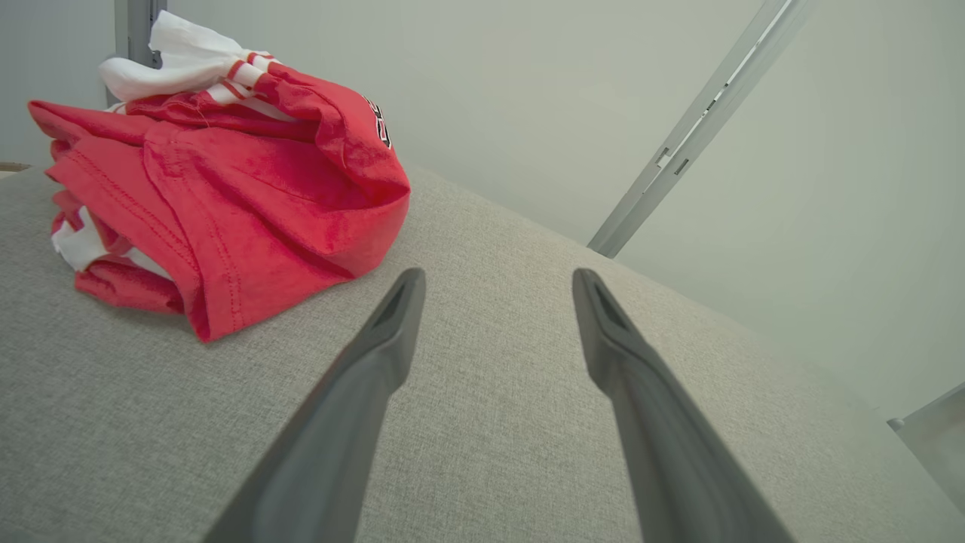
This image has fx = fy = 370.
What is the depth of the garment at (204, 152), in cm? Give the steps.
Actual size ≈ 18.6 cm
Edge pixels: (151, 35), (278, 313)
Size in pixels = √((278 − 151)² + (313 − 35)²) = 306 px
Depth = focal length × actual size / size in pixels = 370 × 18.6 / 306 = 22.5 cm
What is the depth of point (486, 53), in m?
0.645
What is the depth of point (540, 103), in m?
0.681
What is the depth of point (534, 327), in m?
0.307
